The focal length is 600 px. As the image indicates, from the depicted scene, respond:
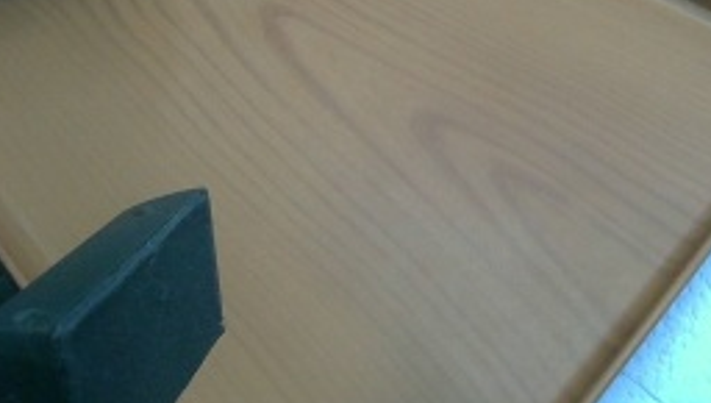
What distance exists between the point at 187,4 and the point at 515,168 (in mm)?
180

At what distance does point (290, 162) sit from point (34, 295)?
16.8 cm

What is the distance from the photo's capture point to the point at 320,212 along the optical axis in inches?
8.72

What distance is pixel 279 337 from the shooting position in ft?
0.66

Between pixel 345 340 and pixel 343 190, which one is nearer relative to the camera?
pixel 345 340

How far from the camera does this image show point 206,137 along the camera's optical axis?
25.1cm

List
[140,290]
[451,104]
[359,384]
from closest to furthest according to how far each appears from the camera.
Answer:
[140,290] < [359,384] < [451,104]

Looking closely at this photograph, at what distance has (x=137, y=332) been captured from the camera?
75 millimetres

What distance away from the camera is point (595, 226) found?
0.644ft

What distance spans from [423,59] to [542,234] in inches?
3.65

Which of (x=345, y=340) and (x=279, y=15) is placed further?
(x=279, y=15)

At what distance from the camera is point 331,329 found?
0.650ft

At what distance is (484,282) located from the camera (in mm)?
195

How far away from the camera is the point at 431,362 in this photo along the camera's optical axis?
0.18 metres

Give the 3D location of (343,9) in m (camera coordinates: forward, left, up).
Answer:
(0.273, 0.005, 0.087)

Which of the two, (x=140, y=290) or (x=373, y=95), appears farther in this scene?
(x=373, y=95)

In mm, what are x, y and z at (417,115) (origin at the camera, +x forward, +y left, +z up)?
(234, -25, 34)

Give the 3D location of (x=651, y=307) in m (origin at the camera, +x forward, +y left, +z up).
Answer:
(0.176, -0.091, -0.033)

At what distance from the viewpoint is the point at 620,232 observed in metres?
0.19

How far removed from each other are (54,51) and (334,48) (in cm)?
13.6

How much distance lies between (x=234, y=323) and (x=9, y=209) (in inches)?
4.41

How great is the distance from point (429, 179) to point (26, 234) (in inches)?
6.07

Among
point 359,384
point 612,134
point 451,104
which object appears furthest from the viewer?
point 451,104
